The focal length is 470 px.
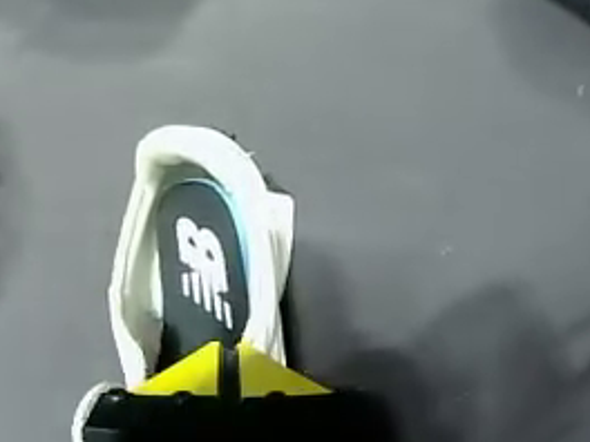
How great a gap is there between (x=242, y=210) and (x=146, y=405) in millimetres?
148

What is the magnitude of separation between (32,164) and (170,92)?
0.407ft

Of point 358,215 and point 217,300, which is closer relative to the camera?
point 217,300

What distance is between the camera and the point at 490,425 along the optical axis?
27.7cm

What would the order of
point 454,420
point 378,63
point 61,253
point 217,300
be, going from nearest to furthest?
point 217,300 < point 454,420 < point 61,253 < point 378,63

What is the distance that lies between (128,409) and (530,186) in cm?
31.9

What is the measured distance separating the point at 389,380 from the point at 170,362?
136 mm

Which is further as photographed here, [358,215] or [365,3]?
[365,3]

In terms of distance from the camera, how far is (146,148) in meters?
0.210

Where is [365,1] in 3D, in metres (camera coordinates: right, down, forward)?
(0.062, -0.181, 0.360)

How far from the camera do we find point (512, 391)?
0.282 m

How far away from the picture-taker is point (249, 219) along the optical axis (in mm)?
223

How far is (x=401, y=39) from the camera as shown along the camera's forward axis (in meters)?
0.350

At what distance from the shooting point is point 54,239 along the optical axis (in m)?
0.311

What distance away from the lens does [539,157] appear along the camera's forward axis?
12.73 inches

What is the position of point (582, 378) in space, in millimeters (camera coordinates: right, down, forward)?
(207, 117, 282)

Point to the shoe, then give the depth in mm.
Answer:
(200, 266), 246 mm

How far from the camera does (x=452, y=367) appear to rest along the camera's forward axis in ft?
0.946
